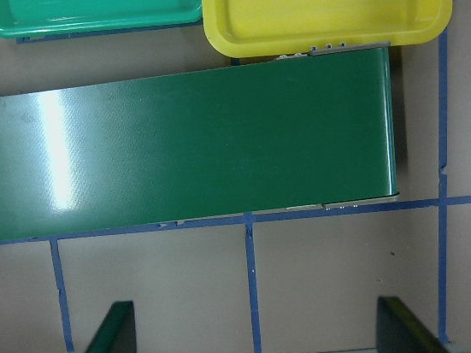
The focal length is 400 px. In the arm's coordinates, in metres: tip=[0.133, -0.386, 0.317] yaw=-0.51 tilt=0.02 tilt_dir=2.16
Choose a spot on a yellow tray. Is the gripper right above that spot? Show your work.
Yellow tray: at (267, 7)
Spot straight below the gripper: (240, 195)
Error right in the image ≈ 0.035 m
Error up in the image ≈ 0.205 m
Image right, in the arm's axes = (cos(yaw), sin(yaw)) = (cos(-0.51), sin(-0.51)) = (0.873, -0.488)
Image up, in the arm's axes = (-sin(yaw), cos(yaw)) = (0.488, 0.873)
Move = error right × image right + error up × image up = 0.035 × (0.873, -0.488) + 0.205 × (0.488, 0.873) = (0.131, 0.162) m
Target = tip + move = (0.133, -0.386) + (0.131, 0.162) = (0.264, -0.224) m
Length of the move = √(0.131² + 0.162²) = 0.208 m
Lined up (within 0.02 m)? 0.208 ≥ 0.02, so no
